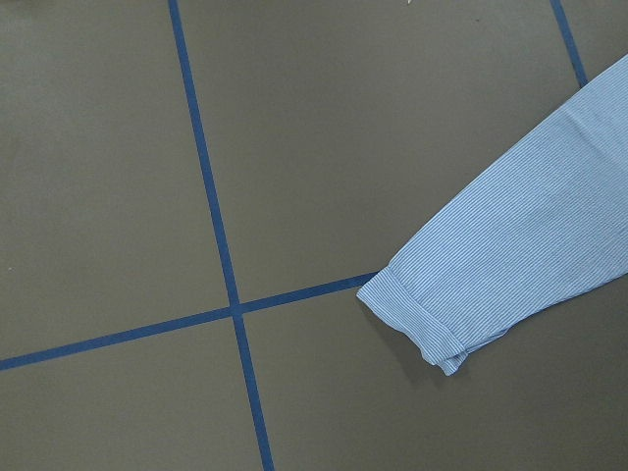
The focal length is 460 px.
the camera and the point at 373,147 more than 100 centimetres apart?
no

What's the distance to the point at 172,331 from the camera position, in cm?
~44.9 centimetres

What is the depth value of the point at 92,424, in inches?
~17.3 inches

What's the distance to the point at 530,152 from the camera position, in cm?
~45.9 centimetres

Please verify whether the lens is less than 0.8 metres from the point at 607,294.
yes

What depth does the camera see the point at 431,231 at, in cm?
~45.0 centimetres

